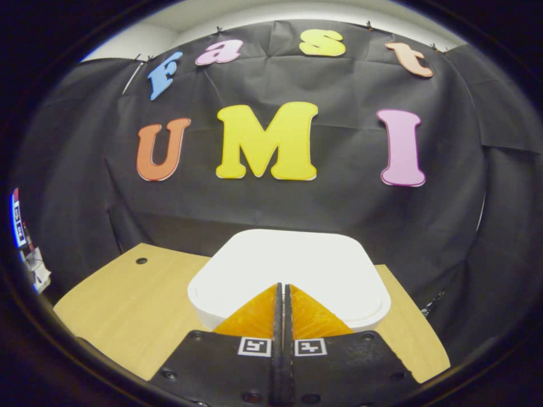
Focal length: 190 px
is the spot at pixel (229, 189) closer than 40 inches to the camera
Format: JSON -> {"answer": true}
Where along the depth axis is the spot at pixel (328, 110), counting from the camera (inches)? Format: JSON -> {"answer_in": 20.8}
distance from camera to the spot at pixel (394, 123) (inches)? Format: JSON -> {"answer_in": 18.2}
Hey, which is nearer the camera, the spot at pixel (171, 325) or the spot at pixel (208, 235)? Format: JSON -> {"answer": "spot at pixel (171, 325)"}
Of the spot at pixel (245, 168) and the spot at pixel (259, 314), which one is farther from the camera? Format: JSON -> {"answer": "spot at pixel (245, 168)"}
